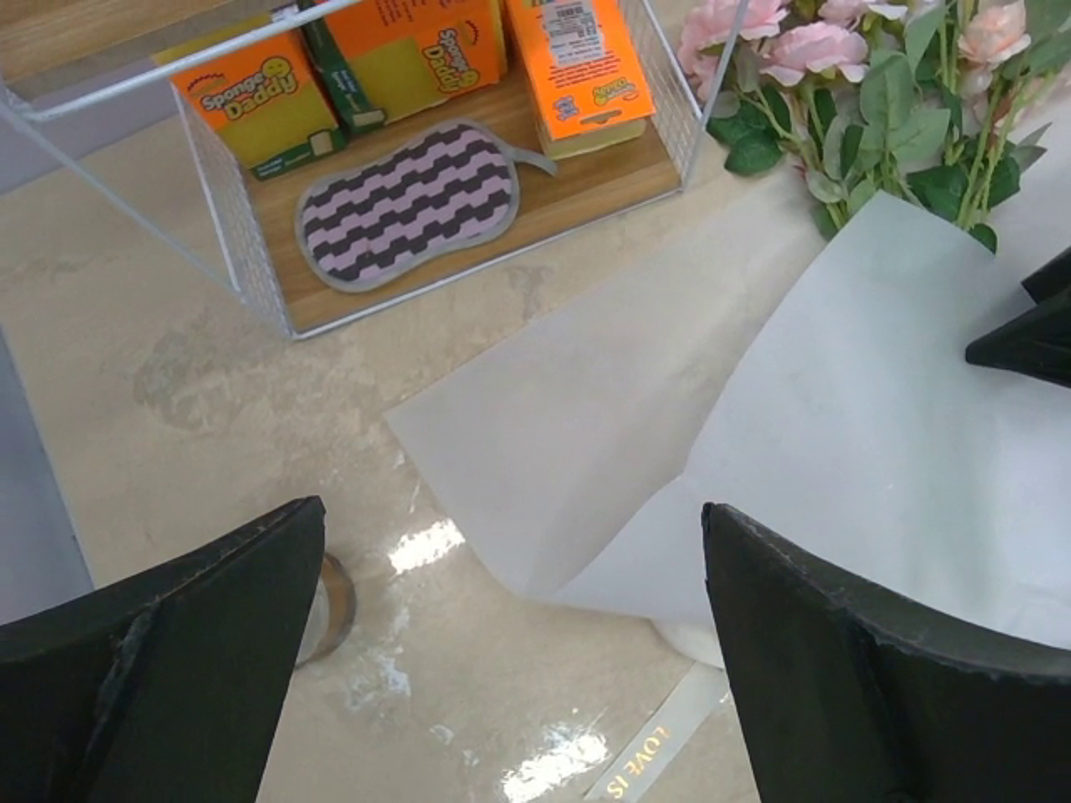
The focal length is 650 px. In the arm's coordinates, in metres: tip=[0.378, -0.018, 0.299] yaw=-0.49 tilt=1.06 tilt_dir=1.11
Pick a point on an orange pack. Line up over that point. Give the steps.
Orange pack: at (581, 62)
Going straight down, the gripper lands at: (555, 540)
Offset right in the image ~ 0.021 m
Offset up in the image ~ 0.305 m
Image right, in the arm's axes = (cos(yaw), sin(yaw)) = (cos(-0.49), sin(-0.49)) = (0.882, -0.471)
Image up, in the arm's axes = (-sin(yaw), cos(yaw)) = (0.471, 0.882)
Move = offset right * image right + offset up * image up = 0.021 * (0.882, -0.471) + 0.305 * (0.471, 0.882) = (0.162, 0.259) m
Goal = tip + move = (0.378, -0.018) + (0.162, 0.259) = (0.540, 0.241) m
Distance to move = sqrt(0.162**2 + 0.259**2) = 0.305 m
Lined up before moving (within 0.02 m)? 0.305 >= 0.02, so no
